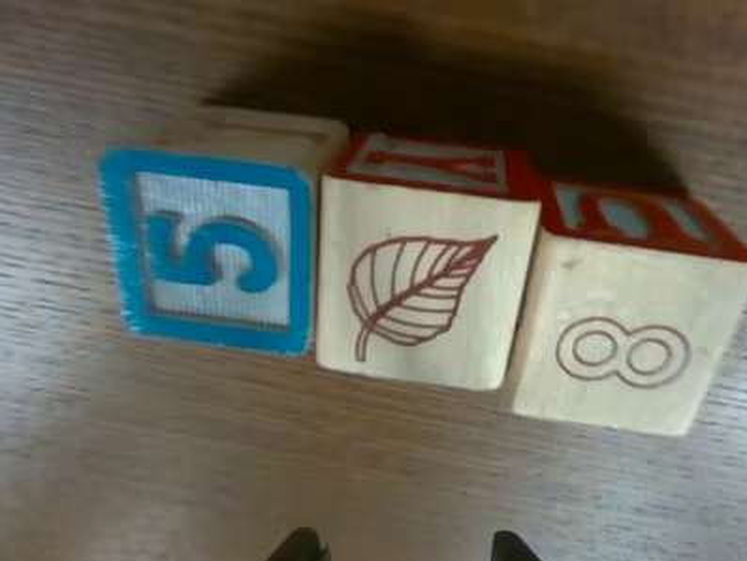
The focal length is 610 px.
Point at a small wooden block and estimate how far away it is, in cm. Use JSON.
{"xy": [429, 200], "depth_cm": 8.3}
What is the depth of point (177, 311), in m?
0.096
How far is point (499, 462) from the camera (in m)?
0.143
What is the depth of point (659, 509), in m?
0.145
